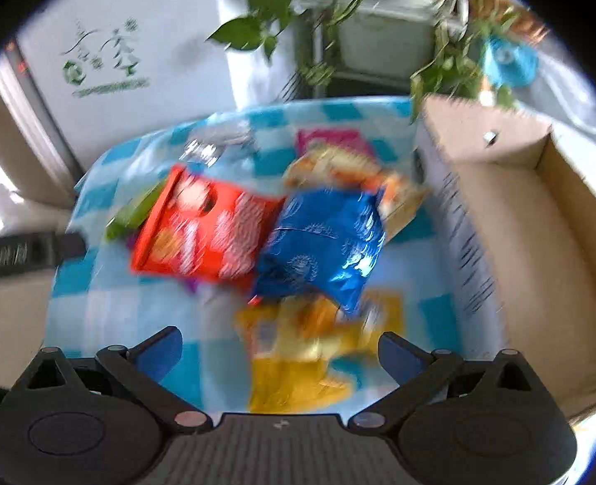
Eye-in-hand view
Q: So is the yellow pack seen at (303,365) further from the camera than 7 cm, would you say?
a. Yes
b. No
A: a
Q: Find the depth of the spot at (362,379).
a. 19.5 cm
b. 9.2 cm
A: a
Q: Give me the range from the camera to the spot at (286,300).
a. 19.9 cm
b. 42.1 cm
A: a
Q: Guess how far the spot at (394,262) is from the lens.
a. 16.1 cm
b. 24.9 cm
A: b
